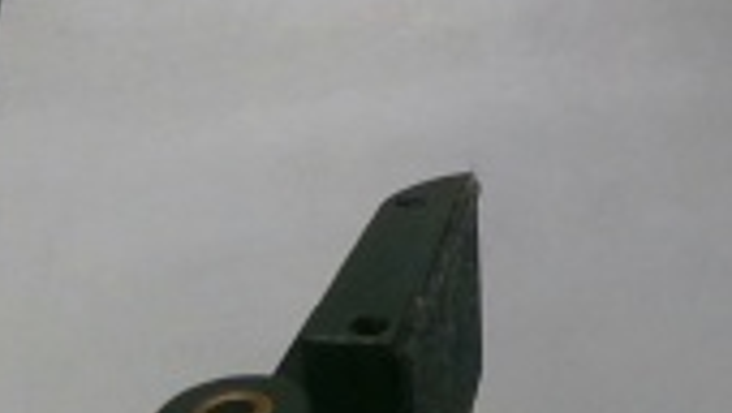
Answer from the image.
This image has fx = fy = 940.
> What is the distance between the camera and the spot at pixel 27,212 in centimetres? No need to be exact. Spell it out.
Twenty centimetres.
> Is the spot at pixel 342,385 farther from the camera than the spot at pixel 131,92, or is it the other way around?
The spot at pixel 131,92.
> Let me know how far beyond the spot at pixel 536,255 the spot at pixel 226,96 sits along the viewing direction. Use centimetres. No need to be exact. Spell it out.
Four centimetres.
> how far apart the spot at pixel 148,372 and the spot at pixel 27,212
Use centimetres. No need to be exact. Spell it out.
Five centimetres.
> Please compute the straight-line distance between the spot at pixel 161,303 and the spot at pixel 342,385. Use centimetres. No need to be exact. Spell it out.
Eleven centimetres.
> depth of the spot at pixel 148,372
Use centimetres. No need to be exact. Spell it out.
Eighteen centimetres.
